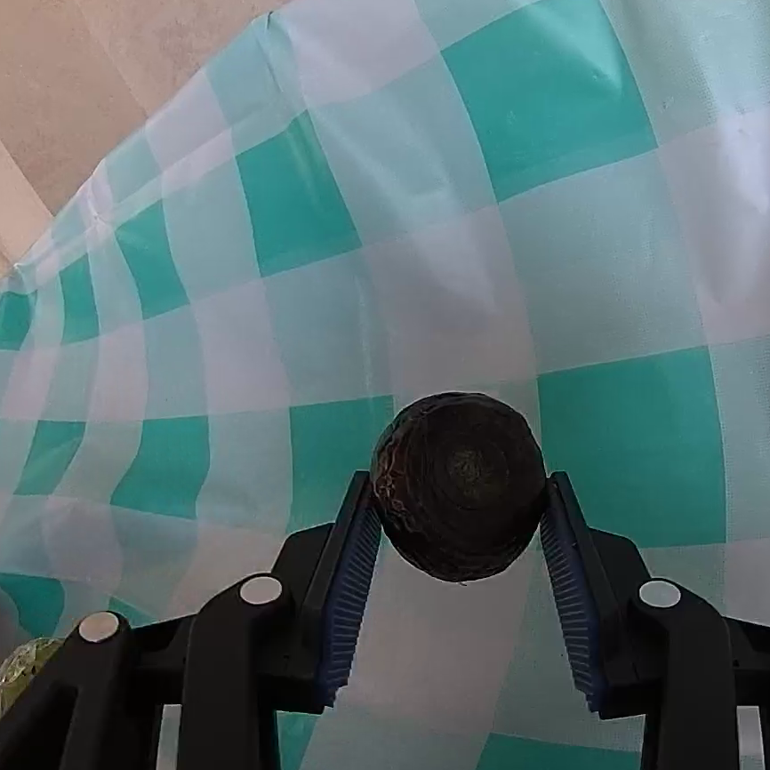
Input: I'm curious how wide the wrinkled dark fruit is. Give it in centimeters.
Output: 3.6
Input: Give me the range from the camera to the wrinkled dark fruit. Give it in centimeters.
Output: 11.0
